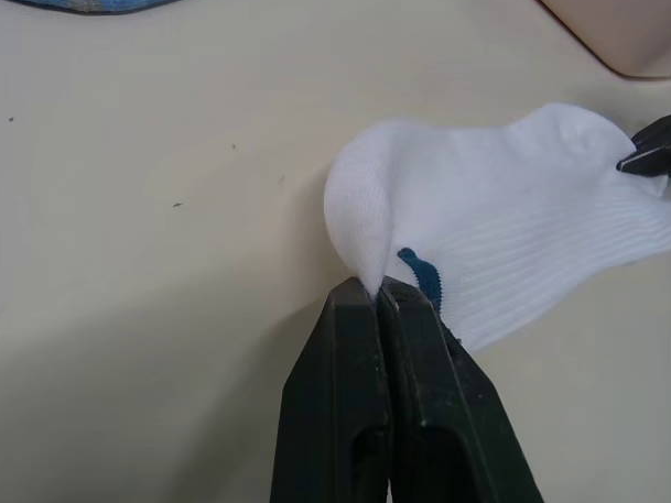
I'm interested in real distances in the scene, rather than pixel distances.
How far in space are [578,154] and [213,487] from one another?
203 mm

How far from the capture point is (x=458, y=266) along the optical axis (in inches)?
4.89

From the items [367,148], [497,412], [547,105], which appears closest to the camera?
[497,412]

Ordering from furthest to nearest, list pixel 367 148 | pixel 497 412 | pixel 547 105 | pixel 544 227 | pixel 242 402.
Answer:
1. pixel 547 105
2. pixel 544 227
3. pixel 367 148
4. pixel 242 402
5. pixel 497 412

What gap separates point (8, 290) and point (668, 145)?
27.7 cm

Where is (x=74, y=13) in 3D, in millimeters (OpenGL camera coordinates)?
(-79, 72, -129)

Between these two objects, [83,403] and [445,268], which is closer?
[83,403]

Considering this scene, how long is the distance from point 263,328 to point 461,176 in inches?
3.46

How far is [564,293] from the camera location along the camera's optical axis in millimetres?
145

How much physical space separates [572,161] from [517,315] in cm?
10.4

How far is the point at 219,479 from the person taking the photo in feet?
0.262

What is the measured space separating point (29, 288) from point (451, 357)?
0.263 feet

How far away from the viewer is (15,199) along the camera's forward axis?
0.091 m

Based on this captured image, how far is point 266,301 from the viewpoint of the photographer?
0.332 ft

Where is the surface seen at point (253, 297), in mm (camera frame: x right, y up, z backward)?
(-19, -11, -101)

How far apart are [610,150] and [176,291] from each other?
0.216 m

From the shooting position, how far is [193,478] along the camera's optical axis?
0.079 m

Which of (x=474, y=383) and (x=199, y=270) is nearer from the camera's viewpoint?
(x=474, y=383)

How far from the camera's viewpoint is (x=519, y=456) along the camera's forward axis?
0.186ft

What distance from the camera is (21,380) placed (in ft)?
0.248

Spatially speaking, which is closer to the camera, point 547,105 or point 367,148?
point 367,148

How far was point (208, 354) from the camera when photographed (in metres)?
0.091

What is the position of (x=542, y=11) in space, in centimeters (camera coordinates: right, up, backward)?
(16.6, 19.3, -34.4)
